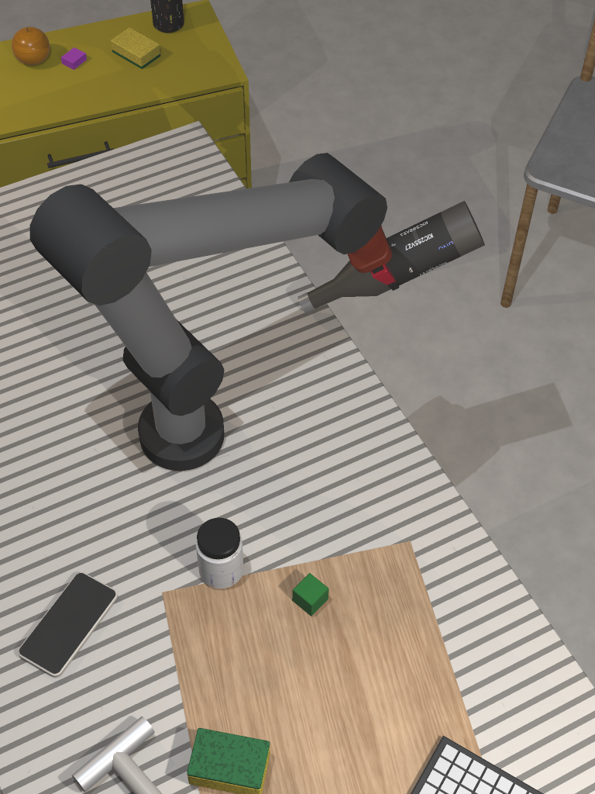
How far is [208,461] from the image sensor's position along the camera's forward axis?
176.8 centimetres

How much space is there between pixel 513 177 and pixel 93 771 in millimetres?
2393

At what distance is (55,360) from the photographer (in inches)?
74.05

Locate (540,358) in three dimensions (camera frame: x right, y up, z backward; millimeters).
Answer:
(615, 97, -3039)

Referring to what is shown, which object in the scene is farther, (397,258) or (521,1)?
(521,1)

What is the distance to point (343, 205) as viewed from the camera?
158.1 centimetres

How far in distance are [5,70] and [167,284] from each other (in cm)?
93.7

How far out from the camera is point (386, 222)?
3316mm

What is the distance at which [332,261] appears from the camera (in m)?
3.228

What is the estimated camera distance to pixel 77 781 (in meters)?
1.473

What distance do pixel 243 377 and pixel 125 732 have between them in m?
0.592

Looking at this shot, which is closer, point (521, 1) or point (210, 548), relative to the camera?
point (210, 548)

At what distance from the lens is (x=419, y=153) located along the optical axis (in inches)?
136.93

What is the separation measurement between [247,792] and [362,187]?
2.582ft

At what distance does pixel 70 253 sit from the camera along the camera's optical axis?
4.358 ft

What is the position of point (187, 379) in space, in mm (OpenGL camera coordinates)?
(-147, 23, -1603)

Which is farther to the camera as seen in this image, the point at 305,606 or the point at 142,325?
the point at 305,606
